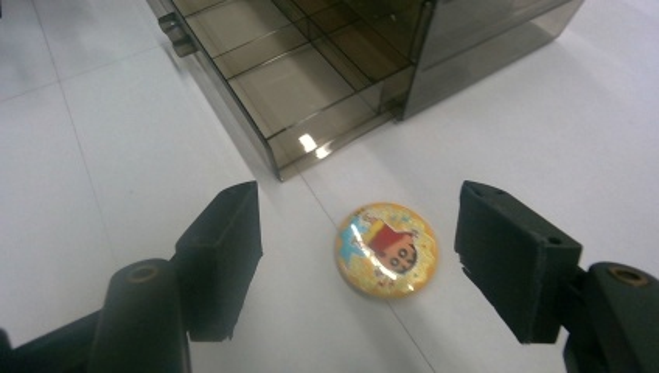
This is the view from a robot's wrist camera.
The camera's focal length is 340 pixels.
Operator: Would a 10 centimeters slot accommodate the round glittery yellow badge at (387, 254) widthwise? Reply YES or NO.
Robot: YES
